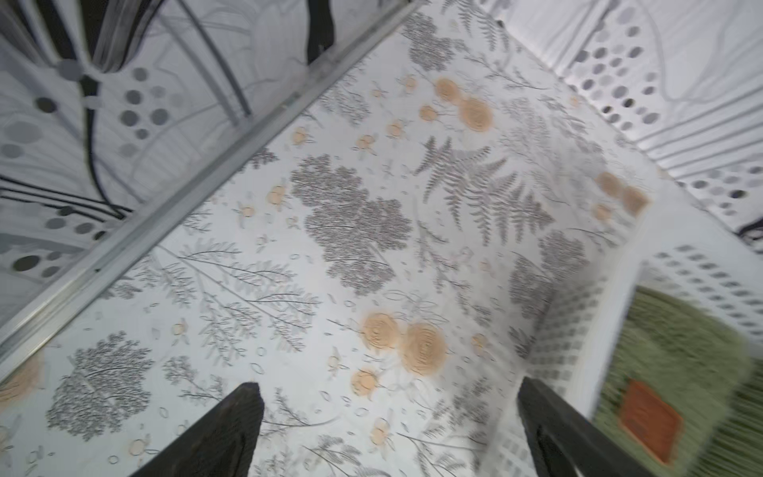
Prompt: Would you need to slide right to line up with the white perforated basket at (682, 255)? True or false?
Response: true

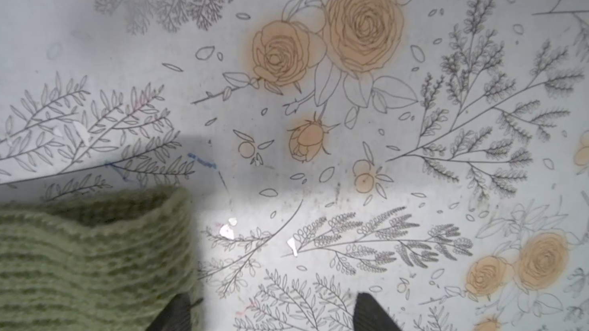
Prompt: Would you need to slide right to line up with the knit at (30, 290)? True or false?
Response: false

